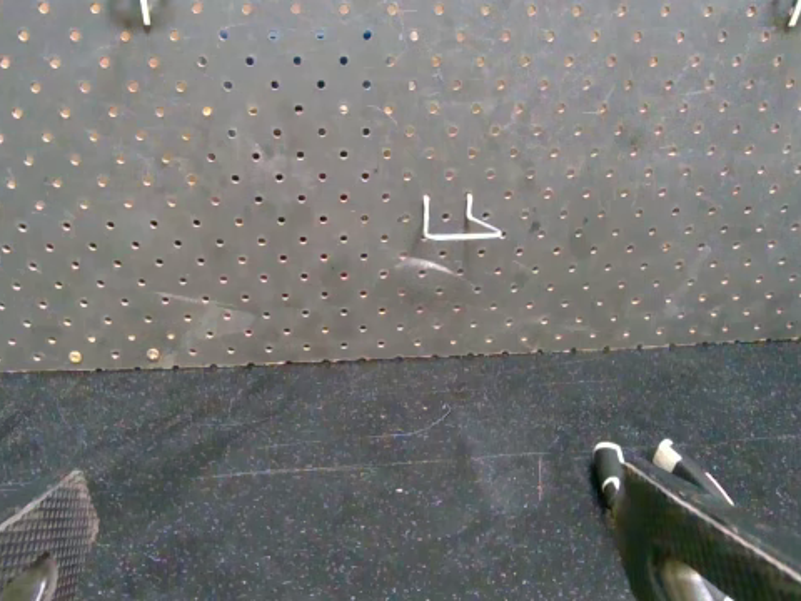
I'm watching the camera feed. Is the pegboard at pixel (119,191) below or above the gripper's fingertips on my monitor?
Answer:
Above.
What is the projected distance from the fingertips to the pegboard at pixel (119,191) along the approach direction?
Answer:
235 mm.
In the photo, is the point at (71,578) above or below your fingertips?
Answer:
Below.
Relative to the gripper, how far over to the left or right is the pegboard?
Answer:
146 mm left.
